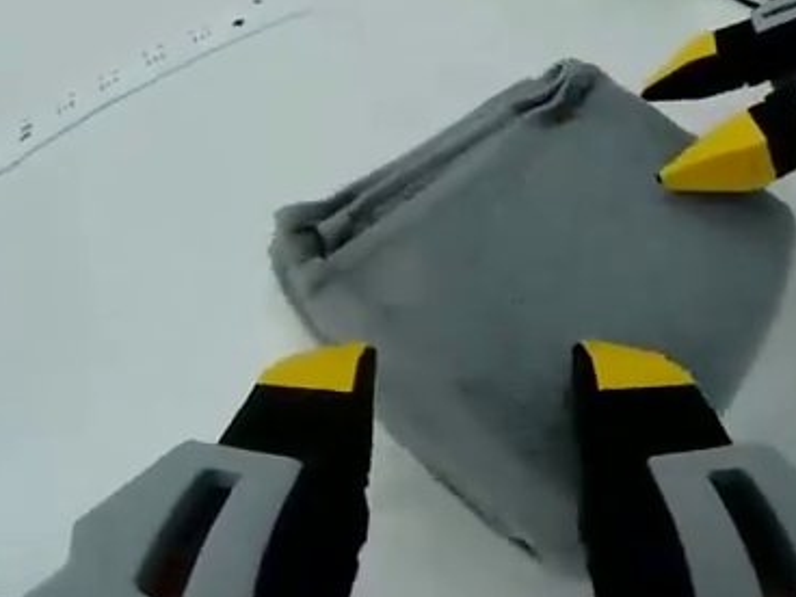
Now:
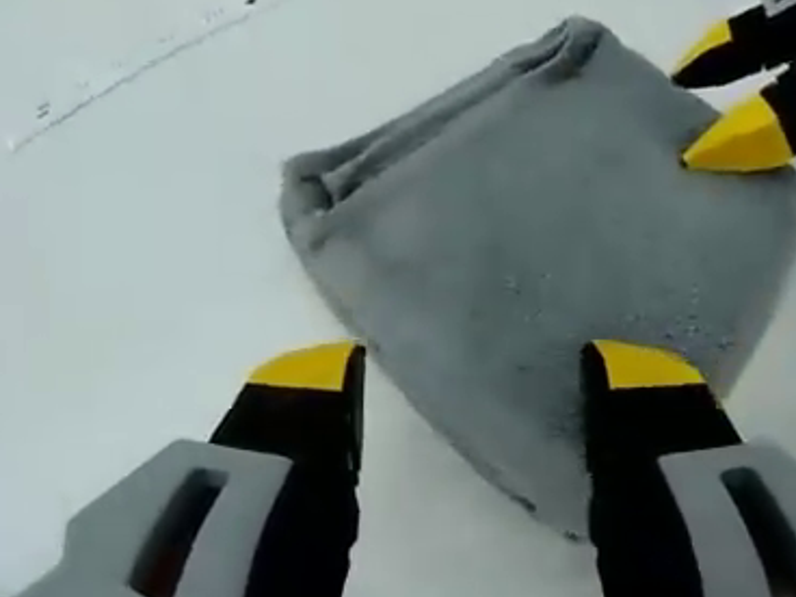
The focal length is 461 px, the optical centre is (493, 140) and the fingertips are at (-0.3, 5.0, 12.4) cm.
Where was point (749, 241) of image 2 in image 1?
[739, 271]
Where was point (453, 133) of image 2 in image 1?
[449, 176]
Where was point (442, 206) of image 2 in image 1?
[439, 251]
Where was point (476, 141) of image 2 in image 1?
[473, 185]
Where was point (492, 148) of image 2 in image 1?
[488, 190]
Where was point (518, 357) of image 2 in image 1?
[512, 397]
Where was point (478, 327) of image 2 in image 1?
[473, 369]
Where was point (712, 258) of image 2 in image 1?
[701, 286]
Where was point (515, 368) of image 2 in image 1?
[510, 408]
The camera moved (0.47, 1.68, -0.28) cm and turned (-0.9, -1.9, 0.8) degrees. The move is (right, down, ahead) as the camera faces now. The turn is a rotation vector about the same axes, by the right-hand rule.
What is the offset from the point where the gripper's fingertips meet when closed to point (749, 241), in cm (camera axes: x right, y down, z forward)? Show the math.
In image 1: (739, 271)
Lens distortion: too large to triangulate
Depth by eye: about 16.3 cm
Right of the camera: about 10.4 cm
Down from the camera: about 4.1 cm
From the fingertips = (right, down, depth) - fingertips = (10.4, 4.1, 16.3) - (-0.3, 5.0, 12.4) = (10.7, -0.9, 3.9) cm
Is that point where the fingertips would close? no
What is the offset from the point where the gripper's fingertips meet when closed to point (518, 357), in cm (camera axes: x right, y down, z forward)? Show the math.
In image 1: (512, 397)
Lens distortion: too large to triangulate
Depth by eye: about 13.3 cm
Right of the camera: about 0.8 cm
Down from the camera: about 6.8 cm
From the fingertips = (right, down, depth) - fingertips = (0.8, 6.8, 13.3) - (-0.3, 5.0, 12.4) = (1.1, 1.8, 0.9) cm
Is that point where the fingertips would close? maybe
